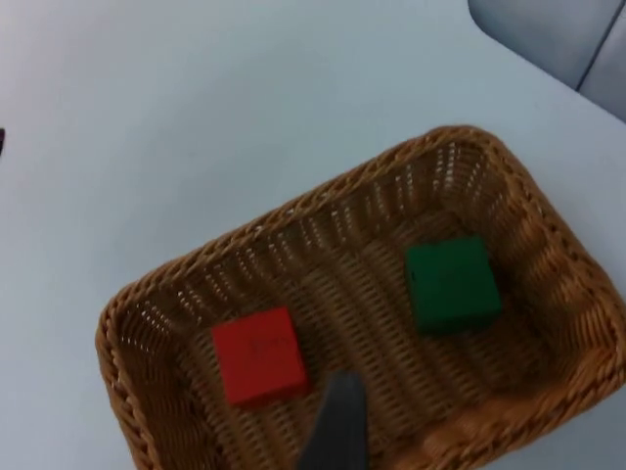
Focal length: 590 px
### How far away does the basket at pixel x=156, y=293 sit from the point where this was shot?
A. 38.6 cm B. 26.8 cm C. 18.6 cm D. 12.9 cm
A.

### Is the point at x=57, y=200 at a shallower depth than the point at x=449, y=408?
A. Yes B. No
B.

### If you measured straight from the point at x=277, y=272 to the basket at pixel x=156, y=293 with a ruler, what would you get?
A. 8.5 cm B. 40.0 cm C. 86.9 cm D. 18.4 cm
A.

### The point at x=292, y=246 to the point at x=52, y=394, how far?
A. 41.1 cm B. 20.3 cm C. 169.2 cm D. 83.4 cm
B.

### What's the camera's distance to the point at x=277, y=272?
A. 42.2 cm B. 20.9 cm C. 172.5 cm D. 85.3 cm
A.

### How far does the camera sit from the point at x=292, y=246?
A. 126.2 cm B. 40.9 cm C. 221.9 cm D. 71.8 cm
B.

